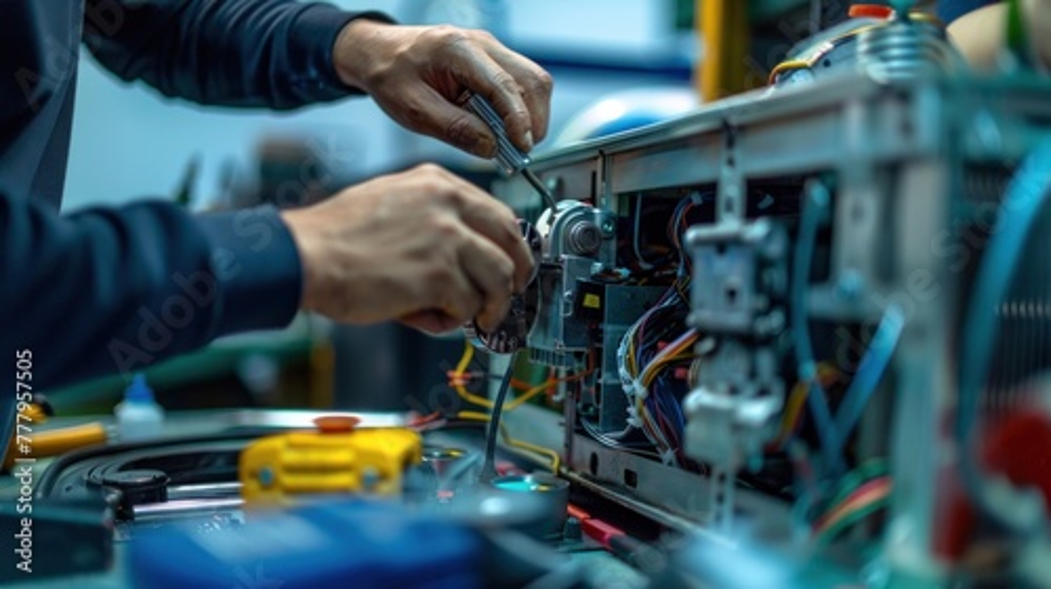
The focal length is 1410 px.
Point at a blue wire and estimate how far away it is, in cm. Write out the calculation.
Pixel: (804, 327)
Edges: (808, 190), (827, 472)
Apparent size = √((827 − 808)² + (472 − 190)²) = 283 px
True size ≈ 15.2 cm
Depth = focal length × true size / apparent size = 1410 × 15.2 / 283 = 75.7 cm
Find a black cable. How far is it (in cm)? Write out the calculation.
Pixel: (497, 425)
Edges: (484, 480), (511, 356)
Apparent size = √((511 − 484)² + (480 − 356)²) = 127 px
True size ≈ 9.0 cm
Depth = focal length × true size / apparent size = 1410 × 9.0 / 127 = 99.9 cm
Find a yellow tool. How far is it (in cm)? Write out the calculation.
Pixel: (328, 461)
Edges: (238, 474), (421, 449)
Apparent size = √((421 − 238)² + (474 − 449)²) = 185 px
True size ≈ 10.3 cm
Depth = focal length × true size / apparent size = 1410 × 10.3 / 185 = 78.5 cm
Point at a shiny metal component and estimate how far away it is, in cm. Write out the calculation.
Pixel: (736, 348)
Edges: (724, 531), (747, 224)
Apparent size = √((747 − 724)² + (531 − 224)²) = 308 px
True size ≈ 17.0 cm
Depth = focal length × true size / apparent size = 1410 × 17.0 / 308 = 77.8 cm
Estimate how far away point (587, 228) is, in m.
0.977
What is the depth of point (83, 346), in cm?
76.2
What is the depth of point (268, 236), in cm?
78.4
